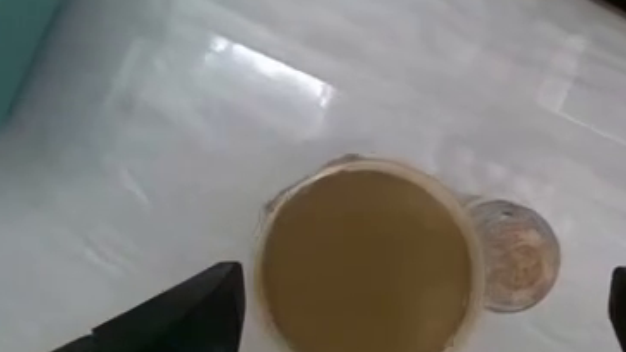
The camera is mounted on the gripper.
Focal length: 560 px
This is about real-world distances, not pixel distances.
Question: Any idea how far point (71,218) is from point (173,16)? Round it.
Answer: Just about 10 cm.

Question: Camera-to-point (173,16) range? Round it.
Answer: Maybe 25 cm.

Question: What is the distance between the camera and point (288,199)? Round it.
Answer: I'd estimate 14 cm.

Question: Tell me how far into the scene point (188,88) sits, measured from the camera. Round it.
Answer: 25 cm.

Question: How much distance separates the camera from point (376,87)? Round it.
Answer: 25 cm, roughly.

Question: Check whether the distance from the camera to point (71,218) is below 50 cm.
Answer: yes

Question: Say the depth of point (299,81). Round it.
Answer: About 25 cm.

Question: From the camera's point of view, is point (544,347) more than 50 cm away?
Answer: no

